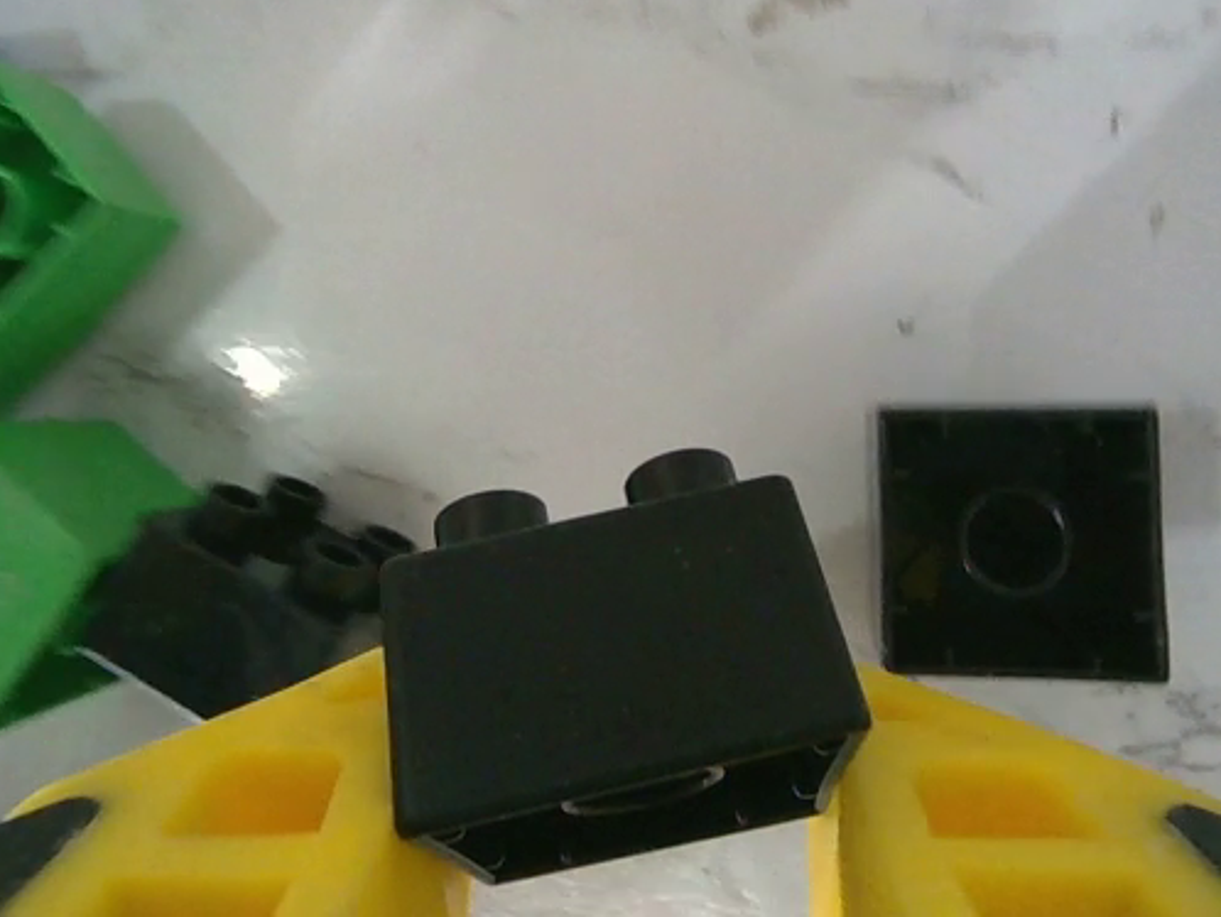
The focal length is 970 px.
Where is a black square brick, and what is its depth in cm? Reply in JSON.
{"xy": [1018, 543], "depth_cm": 11.2}
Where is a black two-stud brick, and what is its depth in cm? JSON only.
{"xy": [614, 685], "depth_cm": 6.5}
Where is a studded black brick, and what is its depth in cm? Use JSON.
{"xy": [253, 587], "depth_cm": 11.7}
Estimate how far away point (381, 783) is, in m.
0.067
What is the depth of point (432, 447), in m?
0.147
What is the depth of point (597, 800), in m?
0.066
